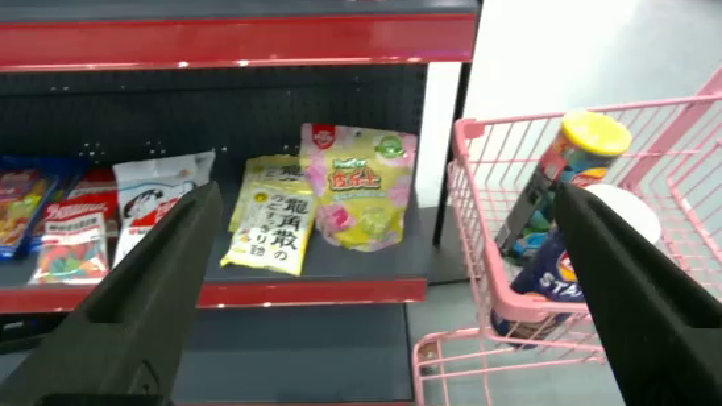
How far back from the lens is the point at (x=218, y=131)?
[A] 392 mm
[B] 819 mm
B
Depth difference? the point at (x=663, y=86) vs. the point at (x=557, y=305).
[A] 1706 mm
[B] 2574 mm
A
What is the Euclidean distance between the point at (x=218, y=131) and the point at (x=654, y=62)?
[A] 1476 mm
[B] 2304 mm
B
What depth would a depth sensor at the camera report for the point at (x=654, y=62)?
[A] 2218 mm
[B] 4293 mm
A
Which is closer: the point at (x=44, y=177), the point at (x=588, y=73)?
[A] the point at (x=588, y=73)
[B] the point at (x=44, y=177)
B
